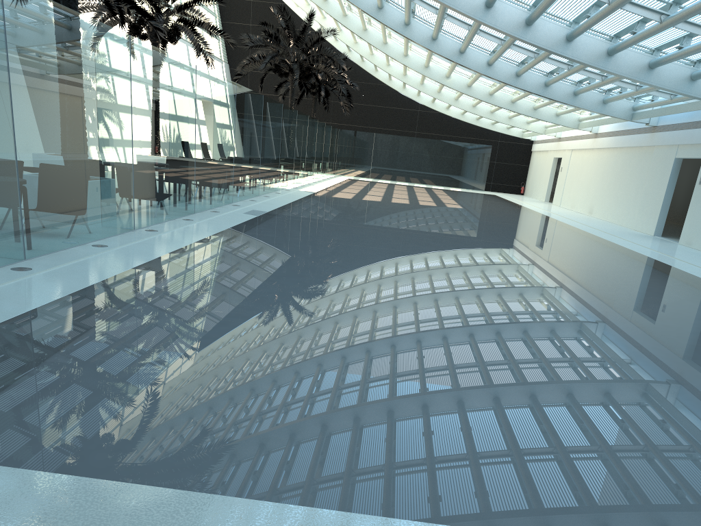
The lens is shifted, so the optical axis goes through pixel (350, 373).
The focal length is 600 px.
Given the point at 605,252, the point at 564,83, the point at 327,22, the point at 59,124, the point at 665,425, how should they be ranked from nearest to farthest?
the point at 665,425 → the point at 59,124 → the point at 605,252 → the point at 564,83 → the point at 327,22

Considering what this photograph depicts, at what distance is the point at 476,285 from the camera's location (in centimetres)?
802

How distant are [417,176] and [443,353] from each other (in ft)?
111

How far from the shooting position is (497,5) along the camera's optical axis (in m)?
13.0

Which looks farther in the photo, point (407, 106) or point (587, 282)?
point (407, 106)

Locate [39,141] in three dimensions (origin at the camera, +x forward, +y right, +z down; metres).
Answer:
(6.47, -3.37, -2.52)

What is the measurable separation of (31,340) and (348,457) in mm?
2680

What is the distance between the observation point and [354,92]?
36.4 m

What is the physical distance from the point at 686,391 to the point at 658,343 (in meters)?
1.50

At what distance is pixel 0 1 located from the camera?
5.60 m

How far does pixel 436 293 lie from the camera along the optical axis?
7.30 metres

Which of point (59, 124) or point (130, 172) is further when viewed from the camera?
point (130, 172)

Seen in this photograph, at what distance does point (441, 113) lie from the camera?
36415 millimetres

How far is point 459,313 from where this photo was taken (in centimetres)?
645

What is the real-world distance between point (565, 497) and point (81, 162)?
700 cm

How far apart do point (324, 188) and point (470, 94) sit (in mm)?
7196

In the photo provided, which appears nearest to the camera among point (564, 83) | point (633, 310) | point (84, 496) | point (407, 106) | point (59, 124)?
point (84, 496)

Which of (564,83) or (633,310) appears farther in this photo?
(564,83)

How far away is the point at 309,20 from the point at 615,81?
47.0ft

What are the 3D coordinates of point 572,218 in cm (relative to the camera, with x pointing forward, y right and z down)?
(2180, 811, -567)

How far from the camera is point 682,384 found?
4.92 m

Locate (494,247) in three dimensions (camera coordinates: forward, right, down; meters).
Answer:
(12.04, 2.91, -2.55)

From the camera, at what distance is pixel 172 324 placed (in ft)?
16.5
